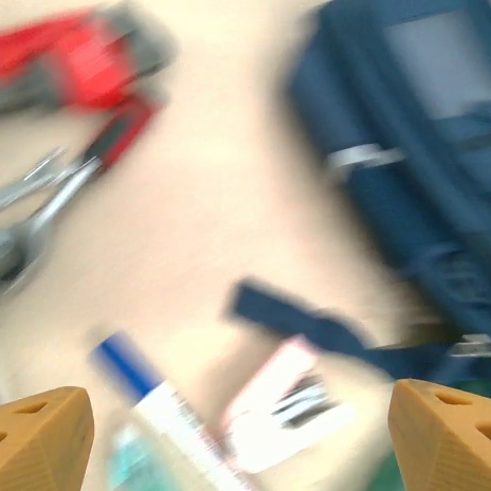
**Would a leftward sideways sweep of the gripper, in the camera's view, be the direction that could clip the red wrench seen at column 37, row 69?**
yes

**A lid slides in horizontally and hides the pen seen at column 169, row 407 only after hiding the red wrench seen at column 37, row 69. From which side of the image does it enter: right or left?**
left

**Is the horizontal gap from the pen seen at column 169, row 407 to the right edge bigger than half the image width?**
yes

